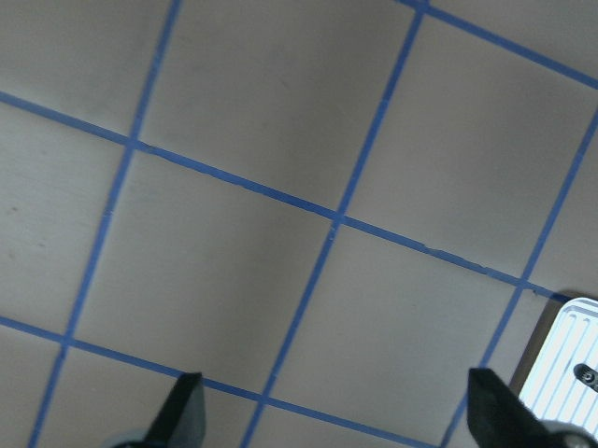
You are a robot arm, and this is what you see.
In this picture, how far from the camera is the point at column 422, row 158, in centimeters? About 48.4 cm.
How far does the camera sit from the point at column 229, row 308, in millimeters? About 502 mm.
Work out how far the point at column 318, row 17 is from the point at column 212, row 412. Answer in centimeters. About 46.6 cm.
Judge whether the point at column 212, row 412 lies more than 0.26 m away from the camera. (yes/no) Yes.
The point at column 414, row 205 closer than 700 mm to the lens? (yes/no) Yes.
